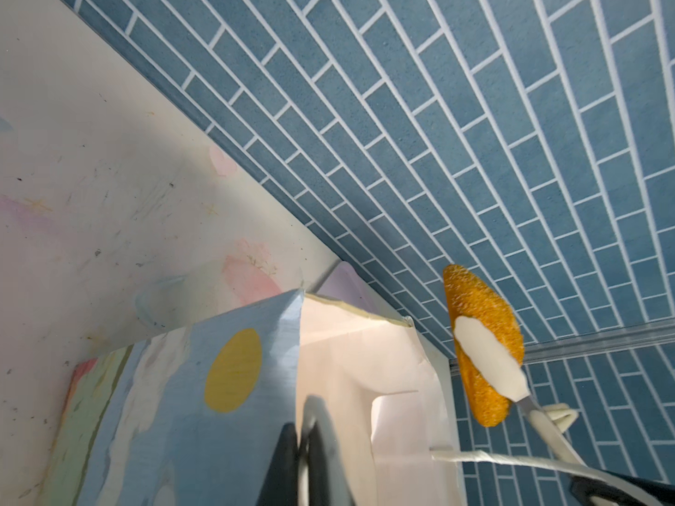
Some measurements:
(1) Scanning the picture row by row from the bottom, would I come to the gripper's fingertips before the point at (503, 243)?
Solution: Yes.
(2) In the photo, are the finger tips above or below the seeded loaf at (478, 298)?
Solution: The finger tips appear below the seeded loaf at (478, 298) in the photo.
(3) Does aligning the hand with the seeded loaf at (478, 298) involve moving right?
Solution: Yes.
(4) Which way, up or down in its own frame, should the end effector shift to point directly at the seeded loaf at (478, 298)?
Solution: For pointing at the seeded loaf at (478, 298), the required vertical shift in gripper coordinates is down.
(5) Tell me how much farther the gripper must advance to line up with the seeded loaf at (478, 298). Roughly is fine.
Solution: The gripper's remaining advance to be level with the seeded loaf at (478, 298) is 23 cm.
